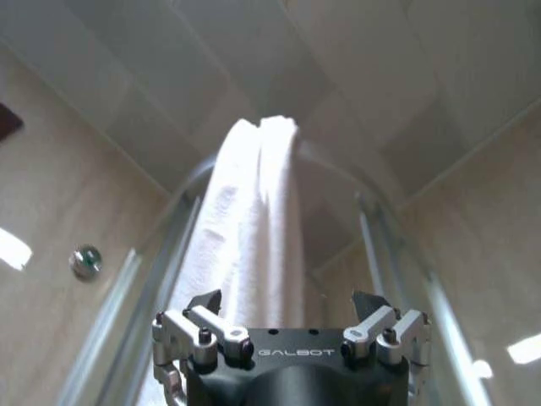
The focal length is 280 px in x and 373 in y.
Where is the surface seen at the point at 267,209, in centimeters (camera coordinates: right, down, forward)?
(-1.0, 0.3, 57.1)

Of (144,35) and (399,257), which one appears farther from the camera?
(144,35)

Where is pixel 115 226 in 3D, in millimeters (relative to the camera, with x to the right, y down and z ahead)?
(-654, 60, 1140)

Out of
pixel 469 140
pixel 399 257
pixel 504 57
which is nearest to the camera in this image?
pixel 399 257

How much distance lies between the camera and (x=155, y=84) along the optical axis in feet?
3.77

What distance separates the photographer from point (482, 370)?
0.81m

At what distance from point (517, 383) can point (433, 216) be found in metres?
0.57

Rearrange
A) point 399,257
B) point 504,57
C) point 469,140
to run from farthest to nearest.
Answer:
1. point 469,140
2. point 504,57
3. point 399,257

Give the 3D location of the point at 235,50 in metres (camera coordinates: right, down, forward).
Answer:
(-0.145, -0.461, 1.075)

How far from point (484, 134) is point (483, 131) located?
1.7 centimetres

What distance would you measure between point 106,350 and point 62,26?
3.097 feet

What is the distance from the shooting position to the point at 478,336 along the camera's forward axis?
854mm

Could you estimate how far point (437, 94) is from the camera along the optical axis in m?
1.10

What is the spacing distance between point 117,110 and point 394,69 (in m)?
1.18

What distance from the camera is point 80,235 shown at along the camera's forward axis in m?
1.03

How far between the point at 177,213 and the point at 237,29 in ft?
1.88

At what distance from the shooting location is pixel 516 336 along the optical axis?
786 mm

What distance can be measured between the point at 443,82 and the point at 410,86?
12.4 cm

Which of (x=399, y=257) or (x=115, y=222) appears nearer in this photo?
(x=399, y=257)

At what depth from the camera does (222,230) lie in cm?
53.5

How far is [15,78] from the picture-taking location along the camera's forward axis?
1.09 metres

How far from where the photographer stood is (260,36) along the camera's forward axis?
3.444 feet

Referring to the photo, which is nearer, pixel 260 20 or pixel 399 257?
pixel 399 257
